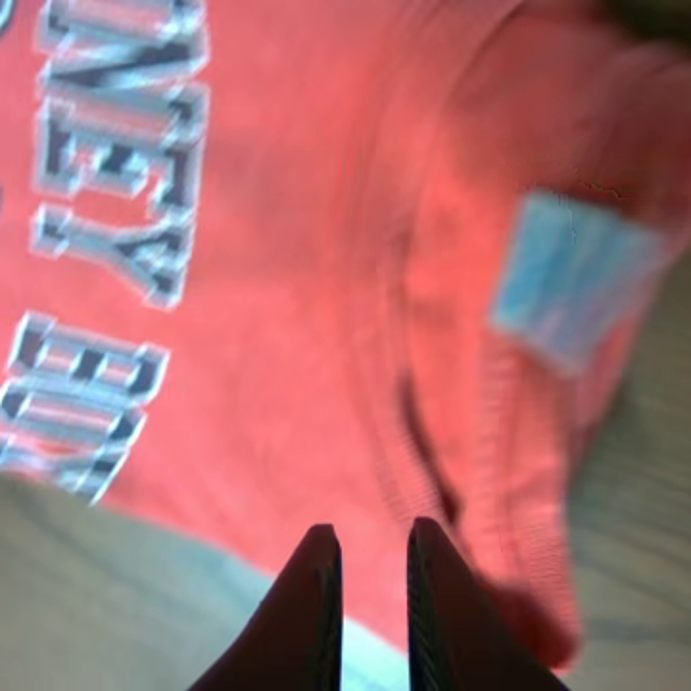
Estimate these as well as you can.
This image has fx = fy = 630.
Operator: Is the closest approach of the TCP's axis to the red cloth at (361, 286) within 20 millimetres? Yes or no?
Robot: yes
